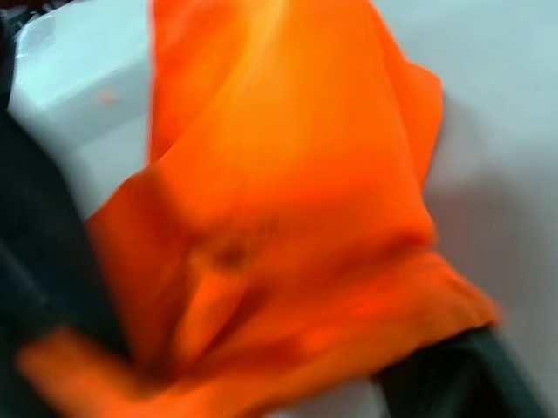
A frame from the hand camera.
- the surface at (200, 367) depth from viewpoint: 0.061 m
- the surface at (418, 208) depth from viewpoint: 0.078 m
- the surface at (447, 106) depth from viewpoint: 0.167 m
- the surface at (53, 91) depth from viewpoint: 0.336 m
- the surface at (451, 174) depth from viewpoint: 0.149 m
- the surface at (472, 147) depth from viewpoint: 0.152 m
